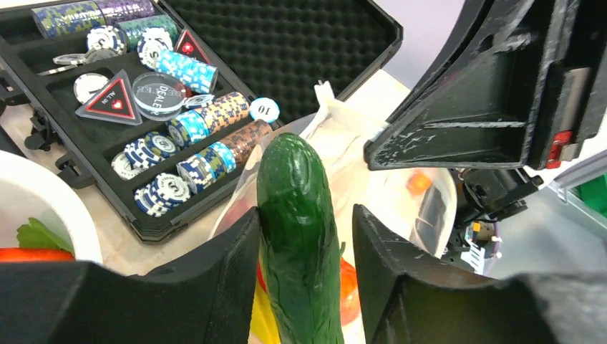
> Compared with the cucumber at pixel (x=300, y=244), is the red pepper at pixel (x=16, y=254) on the right or the left in the picture?
left
> would the cucumber at pixel (x=300, y=244) travel farther from the camera or closer to it on its way to the red pepper at pixel (x=16, y=254)?
farther
